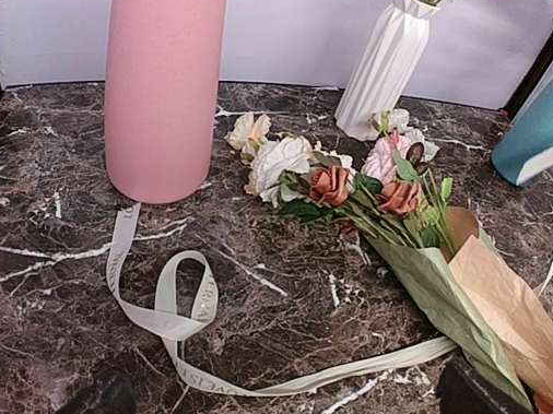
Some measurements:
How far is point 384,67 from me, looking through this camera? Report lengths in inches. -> Estimated at 18.8 inches.
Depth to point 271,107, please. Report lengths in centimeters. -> 58.1 centimeters or so.
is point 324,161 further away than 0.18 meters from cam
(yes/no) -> Yes
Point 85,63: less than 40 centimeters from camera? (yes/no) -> No
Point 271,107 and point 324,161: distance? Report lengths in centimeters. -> Approximately 22.1 centimeters.
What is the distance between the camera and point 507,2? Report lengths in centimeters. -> It's roughly 60.4 centimeters from the lens.
